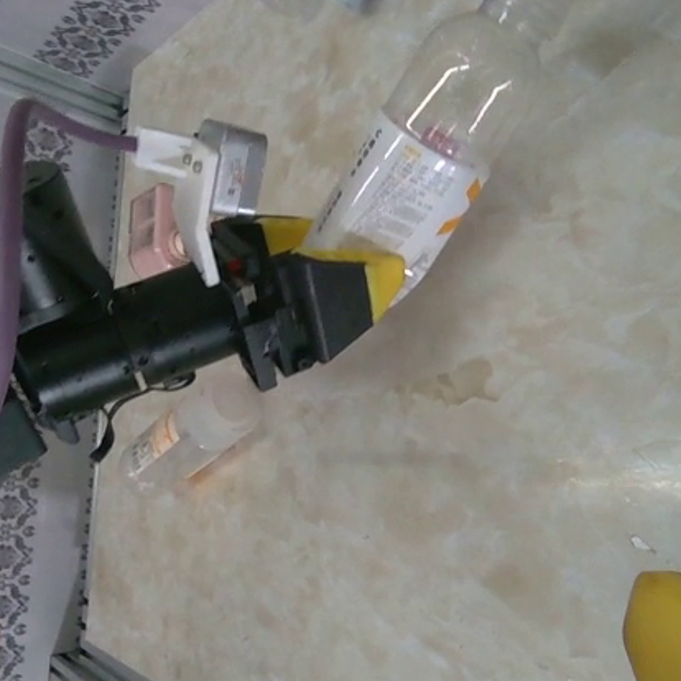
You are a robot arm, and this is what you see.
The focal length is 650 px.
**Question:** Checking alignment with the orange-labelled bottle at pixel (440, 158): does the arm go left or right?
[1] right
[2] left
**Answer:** [1] right

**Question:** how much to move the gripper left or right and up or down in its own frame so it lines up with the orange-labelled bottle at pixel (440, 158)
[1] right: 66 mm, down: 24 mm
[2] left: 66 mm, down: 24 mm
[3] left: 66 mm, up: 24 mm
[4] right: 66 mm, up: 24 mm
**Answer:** [4] right: 66 mm, up: 24 mm

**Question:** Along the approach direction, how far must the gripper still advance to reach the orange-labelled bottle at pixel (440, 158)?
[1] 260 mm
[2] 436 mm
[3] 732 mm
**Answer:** [1] 260 mm

